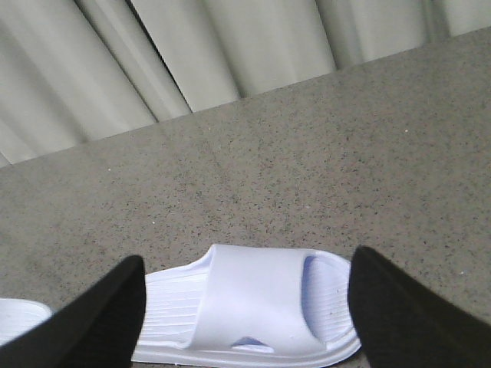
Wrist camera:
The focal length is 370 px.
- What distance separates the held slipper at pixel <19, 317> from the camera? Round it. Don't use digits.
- Forty-two centimetres
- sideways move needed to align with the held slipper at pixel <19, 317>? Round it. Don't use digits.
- Left: twenty-five centimetres
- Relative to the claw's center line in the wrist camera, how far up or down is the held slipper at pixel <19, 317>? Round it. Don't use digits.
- Down: twenty-two centimetres
